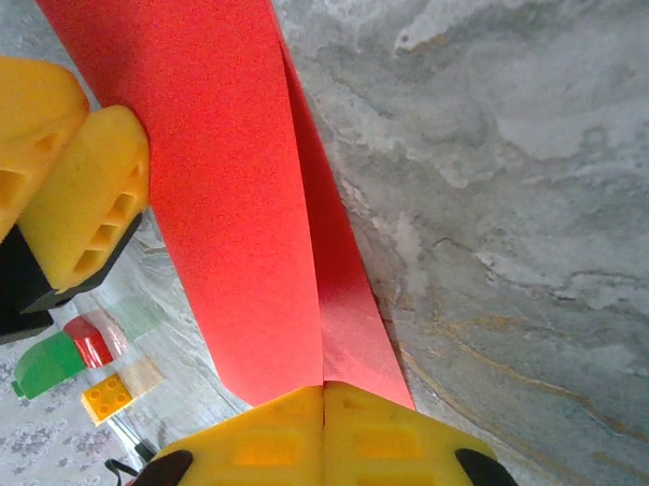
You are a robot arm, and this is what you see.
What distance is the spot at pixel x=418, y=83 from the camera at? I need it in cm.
6 cm.
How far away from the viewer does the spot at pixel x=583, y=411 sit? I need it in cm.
7 cm.
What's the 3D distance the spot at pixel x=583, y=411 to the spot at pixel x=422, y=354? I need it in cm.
3 cm.
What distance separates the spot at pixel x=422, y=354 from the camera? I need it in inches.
3 in.
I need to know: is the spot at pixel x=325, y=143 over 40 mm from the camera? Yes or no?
Yes.
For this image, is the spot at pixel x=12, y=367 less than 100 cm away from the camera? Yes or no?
Yes.
